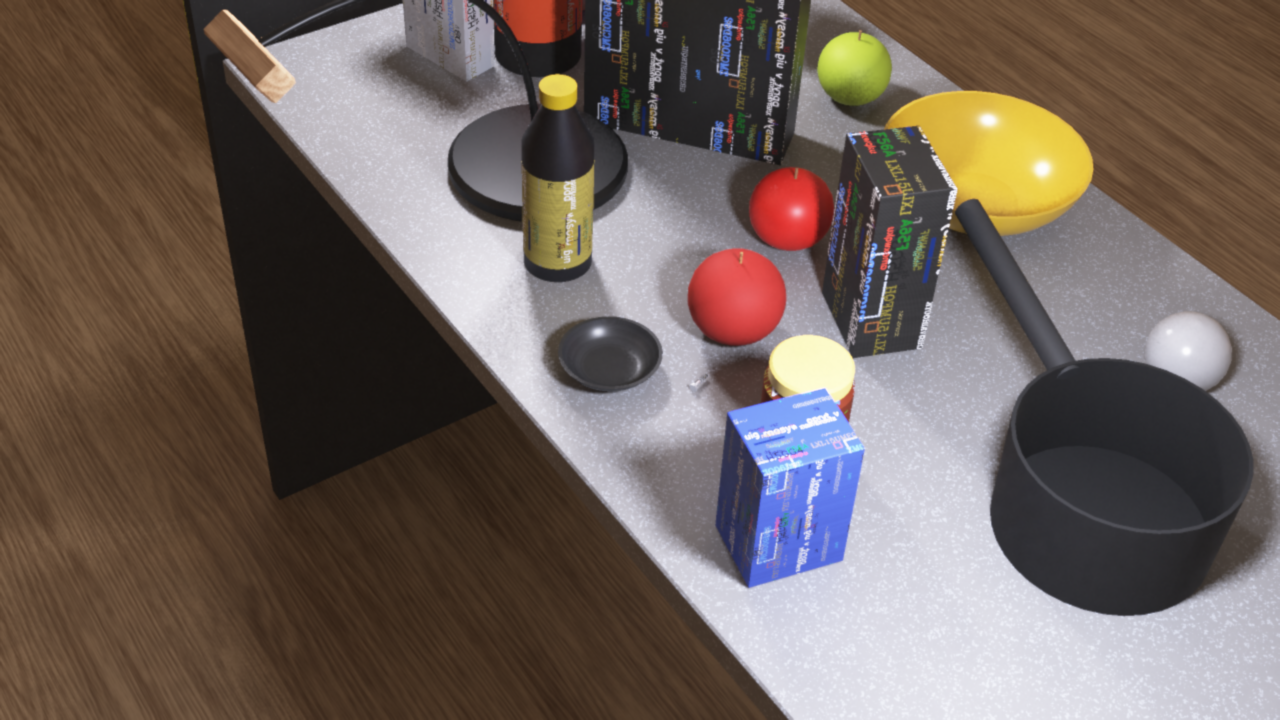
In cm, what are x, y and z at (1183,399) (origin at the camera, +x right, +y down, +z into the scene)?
(40.5, 2.9, 121.3)

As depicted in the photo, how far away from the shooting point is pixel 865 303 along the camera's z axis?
130.3 centimetres

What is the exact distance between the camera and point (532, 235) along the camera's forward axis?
54.09 inches

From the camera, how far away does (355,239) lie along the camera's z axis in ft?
6.314

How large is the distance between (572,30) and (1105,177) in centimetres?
137.1

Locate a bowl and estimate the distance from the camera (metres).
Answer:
(610, 353), 1.334 metres

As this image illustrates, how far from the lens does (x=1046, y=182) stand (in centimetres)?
150.0

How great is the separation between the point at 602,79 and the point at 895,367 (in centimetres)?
40.8

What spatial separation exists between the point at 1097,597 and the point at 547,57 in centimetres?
76.9

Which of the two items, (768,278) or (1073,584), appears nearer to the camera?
(1073,584)

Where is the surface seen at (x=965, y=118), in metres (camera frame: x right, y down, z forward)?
(0.307, -0.228, 1.536)

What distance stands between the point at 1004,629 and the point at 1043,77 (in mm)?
1926

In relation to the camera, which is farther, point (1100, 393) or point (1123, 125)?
point (1123, 125)

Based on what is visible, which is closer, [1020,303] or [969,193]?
[1020,303]

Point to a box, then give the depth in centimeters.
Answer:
[787, 486], 110.4 centimeters

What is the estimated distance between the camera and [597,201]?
1461 mm

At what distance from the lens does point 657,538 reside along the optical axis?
1201mm

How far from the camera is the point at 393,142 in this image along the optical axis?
153.4 centimetres

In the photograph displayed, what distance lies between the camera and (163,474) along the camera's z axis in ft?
7.055
